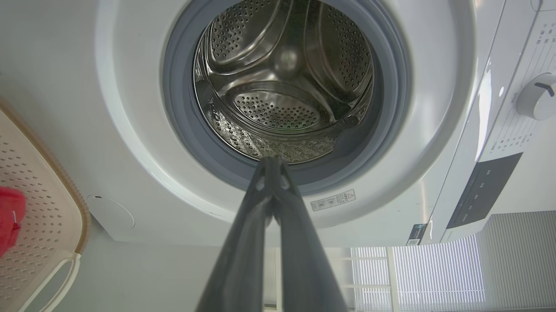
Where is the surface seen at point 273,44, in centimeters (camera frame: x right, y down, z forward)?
(-0.5, -30.2, 61.1)

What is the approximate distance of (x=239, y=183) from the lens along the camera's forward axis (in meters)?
0.40

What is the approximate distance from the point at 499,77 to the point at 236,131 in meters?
0.62

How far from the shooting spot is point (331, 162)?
0.40m

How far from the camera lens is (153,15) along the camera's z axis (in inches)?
10.33

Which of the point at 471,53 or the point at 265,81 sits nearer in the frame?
the point at 471,53

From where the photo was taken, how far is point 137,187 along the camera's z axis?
40.3cm

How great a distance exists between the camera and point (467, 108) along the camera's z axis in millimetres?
268

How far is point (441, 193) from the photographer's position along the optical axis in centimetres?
34.6

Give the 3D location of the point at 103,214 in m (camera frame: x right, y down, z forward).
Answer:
(-0.382, 0.144, 0.467)

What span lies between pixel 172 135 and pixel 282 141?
1.460 ft

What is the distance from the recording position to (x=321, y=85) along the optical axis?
0.67 metres

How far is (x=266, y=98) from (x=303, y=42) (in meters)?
0.20

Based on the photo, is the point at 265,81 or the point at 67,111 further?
the point at 265,81

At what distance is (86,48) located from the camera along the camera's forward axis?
27.1cm

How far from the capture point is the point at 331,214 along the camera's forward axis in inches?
16.27

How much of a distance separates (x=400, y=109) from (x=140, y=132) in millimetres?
405

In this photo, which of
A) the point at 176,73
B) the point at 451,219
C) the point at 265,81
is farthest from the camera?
the point at 265,81

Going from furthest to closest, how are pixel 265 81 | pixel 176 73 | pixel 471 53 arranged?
pixel 265 81
pixel 176 73
pixel 471 53

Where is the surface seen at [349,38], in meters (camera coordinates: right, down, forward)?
(0.194, -0.297, 0.564)

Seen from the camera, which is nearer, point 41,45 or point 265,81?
point 41,45

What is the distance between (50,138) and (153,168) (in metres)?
0.19

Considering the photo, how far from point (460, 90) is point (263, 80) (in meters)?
0.51
